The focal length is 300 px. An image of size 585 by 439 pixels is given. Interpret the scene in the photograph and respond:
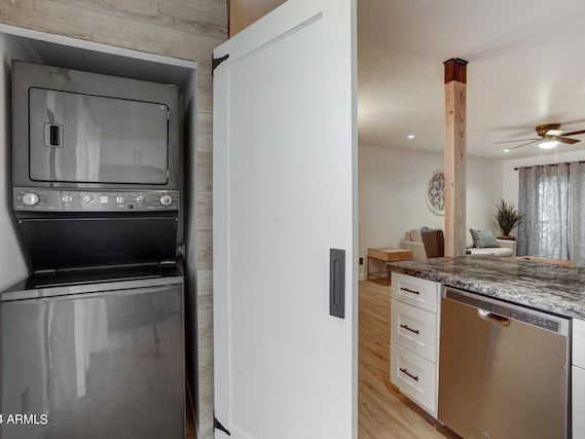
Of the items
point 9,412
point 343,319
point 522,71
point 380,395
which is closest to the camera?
point 343,319

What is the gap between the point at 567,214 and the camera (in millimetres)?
5561

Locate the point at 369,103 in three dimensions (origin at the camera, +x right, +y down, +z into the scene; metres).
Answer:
(0.89, -1.34, 3.44)

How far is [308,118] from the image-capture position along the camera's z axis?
3.50 ft

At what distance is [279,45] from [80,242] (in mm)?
1272

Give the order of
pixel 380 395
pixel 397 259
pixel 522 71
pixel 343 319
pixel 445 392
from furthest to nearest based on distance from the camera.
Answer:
1. pixel 397 259
2. pixel 522 71
3. pixel 380 395
4. pixel 445 392
5. pixel 343 319

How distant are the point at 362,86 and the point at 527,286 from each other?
7.67 ft

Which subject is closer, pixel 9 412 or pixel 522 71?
pixel 9 412

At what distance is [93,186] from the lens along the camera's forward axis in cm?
136

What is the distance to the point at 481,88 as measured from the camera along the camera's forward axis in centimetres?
301

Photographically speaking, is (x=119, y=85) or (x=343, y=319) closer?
(x=343, y=319)

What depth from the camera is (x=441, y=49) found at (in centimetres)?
228

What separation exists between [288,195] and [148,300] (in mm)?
799

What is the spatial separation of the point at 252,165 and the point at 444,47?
6.43ft

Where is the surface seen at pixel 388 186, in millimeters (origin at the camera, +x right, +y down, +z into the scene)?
(1856, -635, 5769)

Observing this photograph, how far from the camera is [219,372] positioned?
1.47 meters

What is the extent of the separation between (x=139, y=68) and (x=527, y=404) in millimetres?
2448

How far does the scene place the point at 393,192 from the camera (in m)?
5.82

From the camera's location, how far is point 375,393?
6.77 ft

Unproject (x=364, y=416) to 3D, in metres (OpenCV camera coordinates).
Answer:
(0.44, 1.21, 1.83)

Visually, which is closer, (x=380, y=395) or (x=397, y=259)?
(x=380, y=395)

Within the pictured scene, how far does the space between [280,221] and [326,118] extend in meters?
0.42

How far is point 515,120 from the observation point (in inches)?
158
